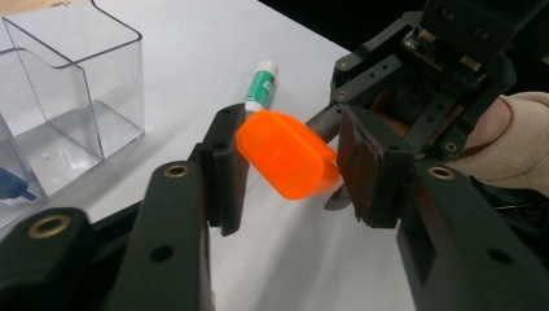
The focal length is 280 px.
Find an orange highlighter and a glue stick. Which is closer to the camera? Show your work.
Orange highlighter: pixel (279, 145), depth: about 9.7 cm
Glue stick: pixel (259, 93), depth: about 27.0 cm
Comparison: 9.7 < 27.0
Answer: orange highlighter
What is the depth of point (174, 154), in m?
0.227
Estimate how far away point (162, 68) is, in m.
0.294
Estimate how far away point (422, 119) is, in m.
0.149
